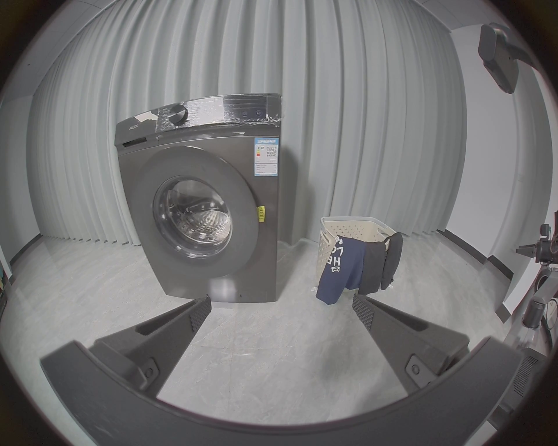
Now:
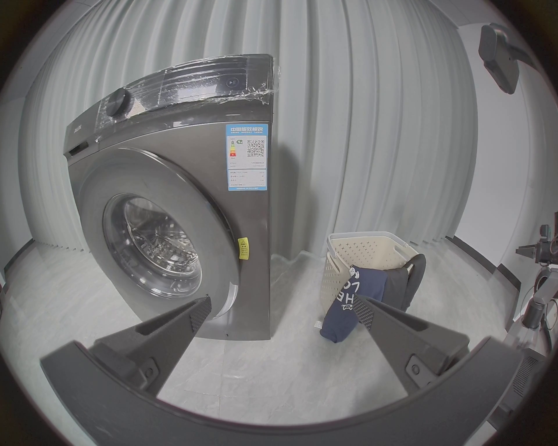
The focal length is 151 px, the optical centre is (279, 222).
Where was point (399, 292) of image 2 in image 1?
[378, 260]
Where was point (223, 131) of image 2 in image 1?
[252, 141]
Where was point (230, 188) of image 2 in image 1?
[255, 174]
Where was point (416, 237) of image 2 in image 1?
[406, 229]
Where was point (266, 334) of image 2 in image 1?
[272, 297]
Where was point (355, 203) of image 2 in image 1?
[346, 195]
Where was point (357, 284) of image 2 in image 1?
[341, 249]
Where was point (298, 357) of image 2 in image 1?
[298, 316]
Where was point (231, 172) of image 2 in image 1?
[256, 165]
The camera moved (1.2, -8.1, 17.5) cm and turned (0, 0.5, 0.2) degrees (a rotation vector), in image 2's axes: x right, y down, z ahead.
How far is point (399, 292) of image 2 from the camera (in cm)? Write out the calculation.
Same point in image 1: (378, 260)
Lens distortion: too large to triangulate
Depth by eye ≈ 42.3 cm
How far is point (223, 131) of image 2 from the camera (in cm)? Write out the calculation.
Same point in image 1: (252, 141)
Lens distortion: too large to triangulate
Depth by eye ≈ 20.8 cm
